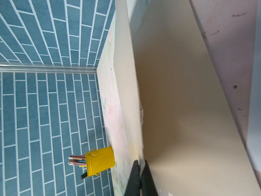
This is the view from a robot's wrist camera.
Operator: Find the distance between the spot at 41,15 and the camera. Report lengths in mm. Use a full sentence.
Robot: The spot at 41,15 sits 378 millimetres from the camera.
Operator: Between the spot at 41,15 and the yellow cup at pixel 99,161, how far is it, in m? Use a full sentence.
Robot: Taking depth into account, the yellow cup at pixel 99,161 and the spot at 41,15 are 0.528 metres apart.
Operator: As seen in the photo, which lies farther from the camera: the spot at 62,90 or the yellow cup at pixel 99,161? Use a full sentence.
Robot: Given the spot at 62,90 and the yellow cup at pixel 99,161, the farther one from the lens is the spot at 62,90.
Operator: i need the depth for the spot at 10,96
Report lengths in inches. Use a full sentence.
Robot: Measured from the camera, the spot at 10,96 is 22.1 inches away.
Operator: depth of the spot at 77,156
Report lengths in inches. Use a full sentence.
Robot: The spot at 77,156 sits 20.1 inches from the camera.
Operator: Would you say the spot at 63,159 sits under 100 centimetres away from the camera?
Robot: yes
